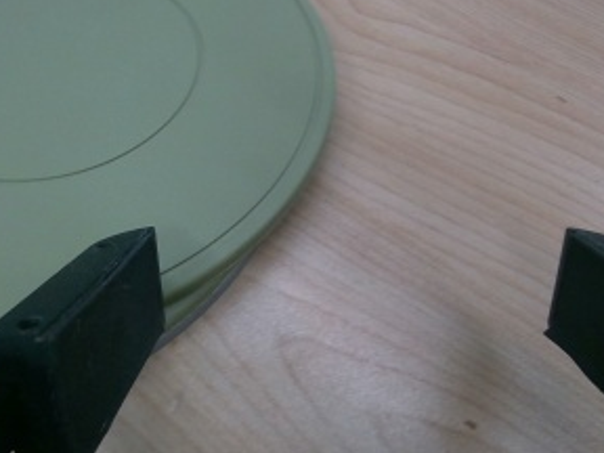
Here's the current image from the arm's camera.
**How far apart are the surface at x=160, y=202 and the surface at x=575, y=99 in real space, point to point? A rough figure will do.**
15 cm

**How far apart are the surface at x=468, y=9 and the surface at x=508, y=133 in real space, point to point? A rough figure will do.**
6 cm

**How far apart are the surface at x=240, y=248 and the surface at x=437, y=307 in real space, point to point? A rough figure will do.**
5 cm

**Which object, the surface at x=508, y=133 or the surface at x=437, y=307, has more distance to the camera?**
The surface at x=508, y=133

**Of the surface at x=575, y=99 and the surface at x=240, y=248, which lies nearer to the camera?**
The surface at x=240, y=248

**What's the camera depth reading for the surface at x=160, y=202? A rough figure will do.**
10 cm

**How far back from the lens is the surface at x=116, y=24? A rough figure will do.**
13 cm

